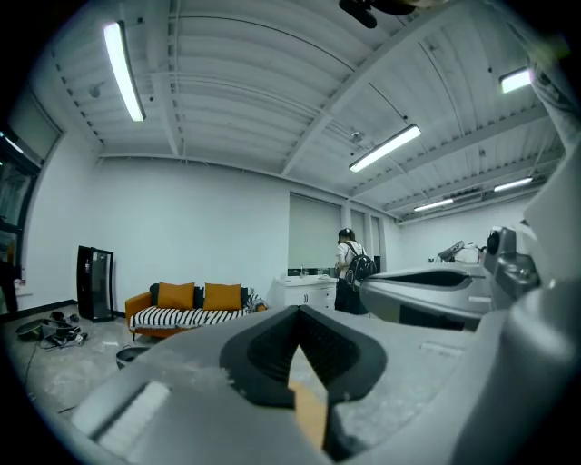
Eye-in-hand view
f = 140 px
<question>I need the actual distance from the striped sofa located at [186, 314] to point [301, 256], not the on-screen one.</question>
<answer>2.13 m.</answer>
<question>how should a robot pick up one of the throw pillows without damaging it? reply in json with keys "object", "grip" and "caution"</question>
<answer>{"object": "throw pillow", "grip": "pinch a top corner or edge gently and lift straight up", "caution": "it's soft and will squash, so don't squeeze hard or drag the fabric beneath it"}</answer>
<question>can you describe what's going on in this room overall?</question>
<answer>it's a big white room with an exposed ceiling and long strip lights, seen through a wide fisheye lens with the gripper's dark jaws up close. a couch sits against the back wall, and a person wearing a dark backpack and a cap stands near a white cabinet. there's some dark clutter on the floor at the left and a tall black object by the wall.</answer>
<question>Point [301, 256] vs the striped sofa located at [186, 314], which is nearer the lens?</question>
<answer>The striped sofa located at [186, 314].</answer>
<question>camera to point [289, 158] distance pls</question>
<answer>2.17 m.</answer>
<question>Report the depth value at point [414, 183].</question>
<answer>2.48 m.</answer>
